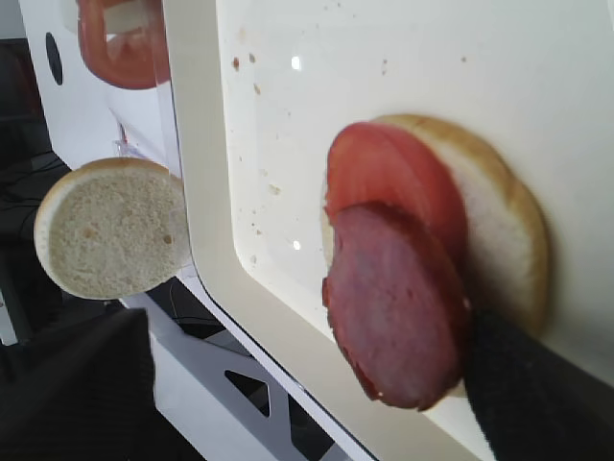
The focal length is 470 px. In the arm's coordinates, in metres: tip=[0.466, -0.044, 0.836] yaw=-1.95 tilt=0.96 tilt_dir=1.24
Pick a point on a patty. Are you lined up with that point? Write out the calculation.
Patty: at (398, 306)
Spot straight below the gripper: (379, 312)
Gap right in the picture ≈ 0.005 m
Gap up in the picture ≈ 0.005 m
Picture right, in the arm's axes = (cos(yaw), sin(yaw)) = (cos(-1.95), sin(-1.95)) = (-0.370, -0.929)
Picture up, in the arm's axes = (-sin(yaw), cos(yaw)) = (0.929, -0.370)
Move = gap right * picture right + gap up * picture up = 0.005 * (-0.370, -0.929) + 0.005 * (0.929, -0.370) = (0.003, -0.006) m
Goal = tip + move = (0.466, -0.044) + (0.003, -0.006) = (0.469, -0.050) m
Distance to move = sqrt(0.003^2 + (-0.006)^2) = 0.007 m
Lined up (within 0.02 m)? 0.007 < 0.02, so yes
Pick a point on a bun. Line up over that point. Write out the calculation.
Bun: at (505, 231)
Spot straight below the gripper: (379, 312)
Gap right in the picture ≈ 0.017 m
Gap up in the picture ≈ 0.026 m
Picture right, in the arm's axes = (cos(yaw), sin(yaw)) = (cos(-1.95), sin(-1.95)) = (-0.370, -0.929)
Picture up, in the arm's axes = (-sin(yaw), cos(yaw)) = (0.929, -0.370)
Move = gap right * picture right + gap up * picture up = 0.017 * (-0.370, -0.929) + 0.026 * (0.929, -0.370) = (0.018, -0.025) m
Goal = tip + move = (0.466, -0.044) + (0.018, -0.025) = (0.484, -0.069) m
Distance to move = sqrt(0.018^2 + (-0.025)^2) = 0.031 m
Lined up to begin with (within 0.02 m)? 0.031 >= 0.02, so no
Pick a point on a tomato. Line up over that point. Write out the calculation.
Tomato: at (385, 177)
Spot straight below the gripper: (379, 312)
Gap right in the picture ≈ -0.016 m
Gap up in the picture ≈ 0.034 m
Picture right, in the arm's axes = (cos(yaw), sin(yaw)) = (cos(-1.95), sin(-1.95)) = (-0.370, -0.929)
Picture up, in the arm's axes = (-sin(yaw), cos(yaw)) = (0.929, -0.370)
Move = gap right * picture right + gap up * picture up = -0.016 * (-0.370, -0.929) + 0.034 * (0.929, -0.370) = (0.038, 0.002) m
Goal = tip + move = (0.466, -0.044) + (0.038, 0.002) = (0.504, -0.042) m
Distance to move = sqrt(0.038^2 + 0.002^2) = 0.038 m
Lined up to begin with (within 0.02 m)? 0.038 >= 0.02, so no
